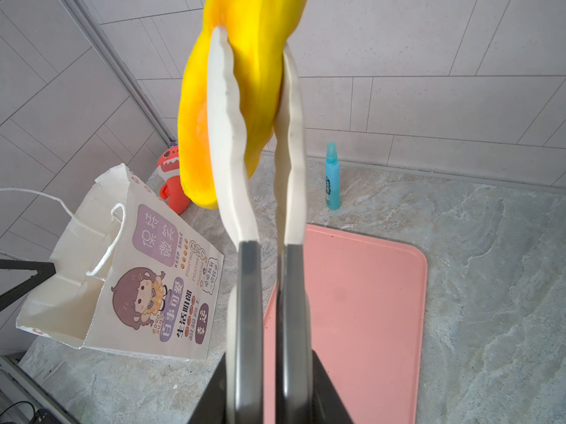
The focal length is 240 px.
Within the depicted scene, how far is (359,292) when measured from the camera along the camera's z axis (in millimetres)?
456

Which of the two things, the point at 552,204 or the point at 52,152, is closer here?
the point at 552,204

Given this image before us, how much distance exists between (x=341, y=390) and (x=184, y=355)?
26.9cm

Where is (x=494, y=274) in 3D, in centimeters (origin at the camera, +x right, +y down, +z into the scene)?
(37.3, 10.5, 44.0)

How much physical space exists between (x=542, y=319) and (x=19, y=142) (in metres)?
1.067

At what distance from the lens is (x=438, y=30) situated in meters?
0.406

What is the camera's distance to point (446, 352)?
389mm

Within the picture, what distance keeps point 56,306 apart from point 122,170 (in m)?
0.199

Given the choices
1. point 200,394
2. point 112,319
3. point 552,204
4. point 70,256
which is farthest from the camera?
point 552,204

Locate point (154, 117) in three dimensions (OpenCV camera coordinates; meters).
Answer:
(-0.436, -0.295, 0.802)

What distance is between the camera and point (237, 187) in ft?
0.292

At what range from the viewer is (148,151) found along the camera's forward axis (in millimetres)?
816

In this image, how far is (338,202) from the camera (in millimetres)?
554

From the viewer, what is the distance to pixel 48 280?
11.86 inches

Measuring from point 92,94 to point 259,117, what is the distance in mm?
785

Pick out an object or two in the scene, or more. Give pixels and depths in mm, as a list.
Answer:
- flat pink tray (365, 312): 436 mm
- blue bottle (332, 179): 495 mm
- yellow-orange fake bread (257, 78): 101 mm

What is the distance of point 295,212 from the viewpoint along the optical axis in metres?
0.088
